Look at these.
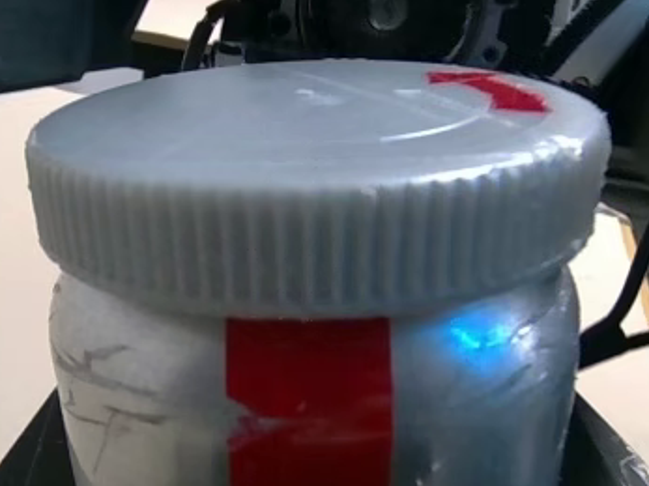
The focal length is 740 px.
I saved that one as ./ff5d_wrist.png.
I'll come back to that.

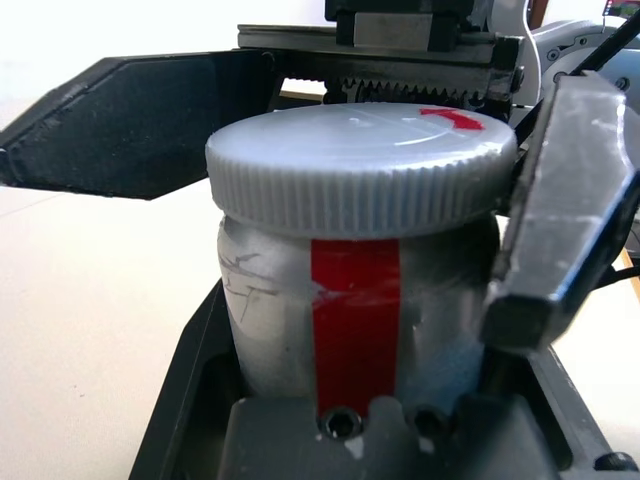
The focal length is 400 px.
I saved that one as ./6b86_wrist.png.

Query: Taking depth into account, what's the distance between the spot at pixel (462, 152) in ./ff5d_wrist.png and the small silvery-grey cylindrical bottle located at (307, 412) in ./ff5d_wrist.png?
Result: Approx. 25 mm
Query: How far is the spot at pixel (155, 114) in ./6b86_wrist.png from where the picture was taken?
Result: Approx. 96 mm
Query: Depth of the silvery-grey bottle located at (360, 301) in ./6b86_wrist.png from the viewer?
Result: Approx. 62 mm
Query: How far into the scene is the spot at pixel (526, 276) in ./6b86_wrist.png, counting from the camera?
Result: Approx. 50 mm
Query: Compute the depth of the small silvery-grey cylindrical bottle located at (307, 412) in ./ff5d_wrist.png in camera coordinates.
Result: Approx. 62 mm
